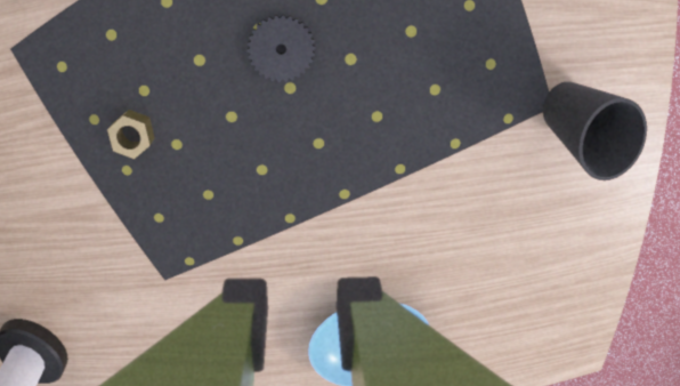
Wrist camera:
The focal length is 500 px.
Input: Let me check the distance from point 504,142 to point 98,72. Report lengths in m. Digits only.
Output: 0.347
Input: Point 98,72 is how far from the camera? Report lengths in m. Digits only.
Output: 0.354
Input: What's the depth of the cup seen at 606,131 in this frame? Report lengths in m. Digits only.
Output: 0.384
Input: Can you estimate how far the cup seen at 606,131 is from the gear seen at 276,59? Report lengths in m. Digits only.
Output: 0.282
